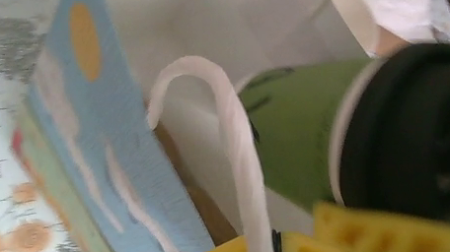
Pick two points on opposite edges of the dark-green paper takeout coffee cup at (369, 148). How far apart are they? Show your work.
Real span ≈ 5.1 cm
Edge pixels: (364, 208), (377, 58)
Span in the image = √((377 - 364)² + (208 - 58)²) = 151 px
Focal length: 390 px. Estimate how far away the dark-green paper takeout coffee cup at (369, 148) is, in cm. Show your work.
Distance from the camera = focal length · real span / span in the image = 390 · 5.1 / 151 = 13.2 cm
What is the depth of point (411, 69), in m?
0.133
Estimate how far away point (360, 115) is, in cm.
12.3
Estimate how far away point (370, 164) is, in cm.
12.4
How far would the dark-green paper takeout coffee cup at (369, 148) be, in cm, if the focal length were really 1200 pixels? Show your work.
Distance from the camera = focal length · real span / span in the image = 1200 · 5.1 / 151 = 40.5 cm
